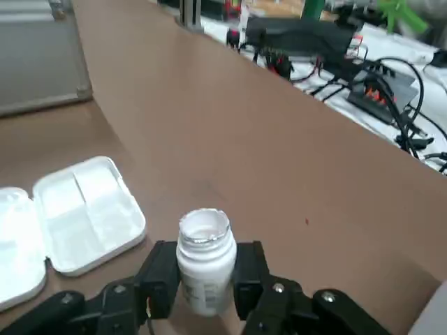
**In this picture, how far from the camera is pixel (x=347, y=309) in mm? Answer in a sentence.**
Looking through the camera, pixel (x=347, y=309) is about 88 mm away.

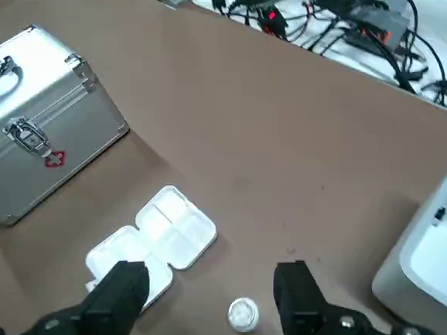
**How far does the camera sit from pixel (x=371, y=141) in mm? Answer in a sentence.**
From the viewpoint of this photo, pixel (x=371, y=141) is 446 mm away.

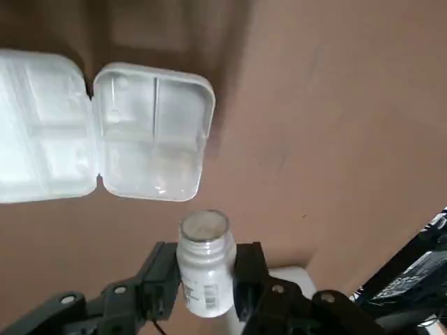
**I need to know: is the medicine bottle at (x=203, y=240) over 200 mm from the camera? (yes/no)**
No.

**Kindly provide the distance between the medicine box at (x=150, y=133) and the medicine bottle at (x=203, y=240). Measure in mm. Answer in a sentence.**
Taking depth into account, the medicine box at (x=150, y=133) and the medicine bottle at (x=203, y=240) are 106 mm apart.

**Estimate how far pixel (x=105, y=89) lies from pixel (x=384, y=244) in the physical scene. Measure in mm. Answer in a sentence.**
The straight-line distance between pixel (x=384, y=244) and pixel (x=105, y=89) is 458 mm.

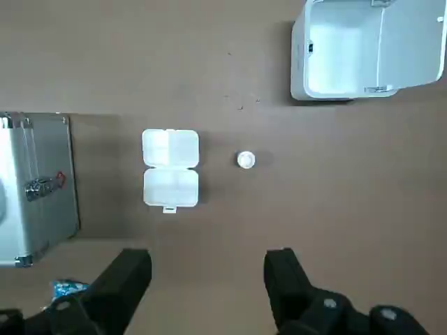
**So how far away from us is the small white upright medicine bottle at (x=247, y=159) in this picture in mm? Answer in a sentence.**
Relative to the camera, the small white upright medicine bottle at (x=247, y=159) sits at a depth of 507 mm.

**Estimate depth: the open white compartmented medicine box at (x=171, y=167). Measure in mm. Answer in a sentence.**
The distance between the lens and the open white compartmented medicine box at (x=171, y=167) is 541 mm.

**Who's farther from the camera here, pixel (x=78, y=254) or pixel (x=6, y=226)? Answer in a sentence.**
For pixel (x=78, y=254) versus pixel (x=6, y=226), the deeper object is pixel (x=78, y=254).

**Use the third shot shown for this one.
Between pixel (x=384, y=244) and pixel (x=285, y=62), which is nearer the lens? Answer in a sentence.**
When pixel (x=285, y=62) and pixel (x=384, y=244) are compared by distance to the camera, the closer is pixel (x=285, y=62).

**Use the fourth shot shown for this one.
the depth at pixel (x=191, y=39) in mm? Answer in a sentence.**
Looking through the camera, pixel (x=191, y=39) is about 507 mm away.

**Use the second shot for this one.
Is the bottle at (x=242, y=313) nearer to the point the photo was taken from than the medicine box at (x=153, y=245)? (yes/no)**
Yes.

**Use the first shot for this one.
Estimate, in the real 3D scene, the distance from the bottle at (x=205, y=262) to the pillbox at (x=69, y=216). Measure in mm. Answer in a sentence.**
Taking depth into account, the bottle at (x=205, y=262) and the pillbox at (x=69, y=216) are 173 mm apart.

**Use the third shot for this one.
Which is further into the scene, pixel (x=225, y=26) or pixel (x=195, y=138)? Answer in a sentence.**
When pixel (x=225, y=26) and pixel (x=195, y=138) are compared by camera distance, the farther is pixel (x=195, y=138).

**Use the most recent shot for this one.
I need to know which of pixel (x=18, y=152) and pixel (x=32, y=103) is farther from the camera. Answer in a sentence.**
Comparing how far pixel (x=18, y=152) and pixel (x=32, y=103) are from the camera, the farther is pixel (x=32, y=103).

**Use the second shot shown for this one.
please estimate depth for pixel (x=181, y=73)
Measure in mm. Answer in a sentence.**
The range from the camera to pixel (x=181, y=73) is 600 mm.

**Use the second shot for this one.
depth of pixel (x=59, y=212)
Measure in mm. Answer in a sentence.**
The estimated depth of pixel (x=59, y=212) from the camera is 471 mm.

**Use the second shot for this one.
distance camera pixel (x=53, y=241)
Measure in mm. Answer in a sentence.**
Pixel (x=53, y=241) sits 445 mm from the camera.

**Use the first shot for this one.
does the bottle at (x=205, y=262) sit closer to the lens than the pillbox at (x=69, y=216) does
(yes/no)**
Yes.

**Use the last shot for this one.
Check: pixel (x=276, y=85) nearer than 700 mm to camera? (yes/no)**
Yes.

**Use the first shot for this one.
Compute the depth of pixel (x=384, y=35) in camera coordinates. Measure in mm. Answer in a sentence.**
From the lens, pixel (x=384, y=35) is about 914 mm away.

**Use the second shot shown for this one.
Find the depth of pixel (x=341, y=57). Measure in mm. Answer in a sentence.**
The camera is separated from pixel (x=341, y=57) by 565 mm.

